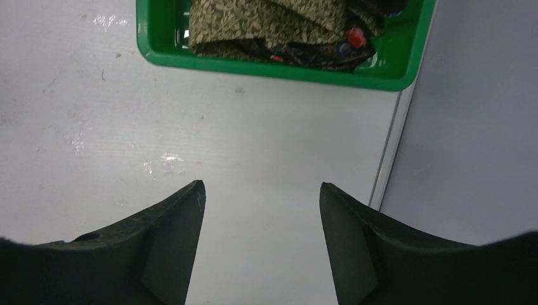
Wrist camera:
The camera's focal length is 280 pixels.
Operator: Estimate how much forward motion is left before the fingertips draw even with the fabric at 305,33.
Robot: About 15.2 centimeters
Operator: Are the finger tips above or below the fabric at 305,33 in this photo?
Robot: Below
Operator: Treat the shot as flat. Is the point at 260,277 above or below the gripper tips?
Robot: Below
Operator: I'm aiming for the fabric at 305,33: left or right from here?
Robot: Right
